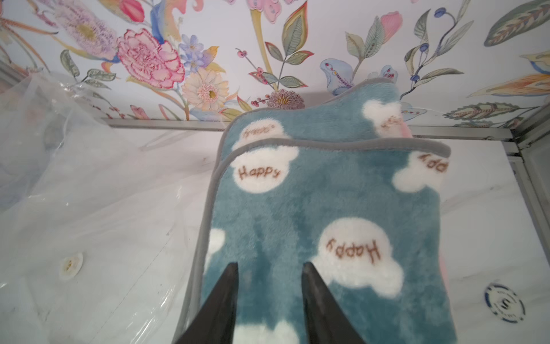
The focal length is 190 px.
Query: How far does the spot at (192, 65) lie from the point of view of this shot? Tell me briefly.
Result: Its depth is about 41.3 cm.
Query: How far does the spot at (261, 41) lie from the point of view of this shot? Tell me briefly.
Result: Its depth is about 34.4 cm.
Query: How far does the spot at (279, 229) lie from the point of view of this shot? Tell me briefly.
Result: Its depth is about 17.7 cm.
Query: How far does the spot at (248, 256) lie from the point of view of this shot? Tell me briefly.
Result: Its depth is about 17.1 cm.
Query: How far does the spot at (423, 261) lie from the point of view of this shot? Tell me briefly.
Result: Its depth is about 15.2 cm.
Query: How far does the spot at (223, 141) lie from the point of view of this shot? Tell me briefly.
Result: Its depth is about 25.6 cm.
Query: The spot at (192, 65) to the spot at (261, 41), how far? Tell me briefly.
Result: It's about 16.6 cm.
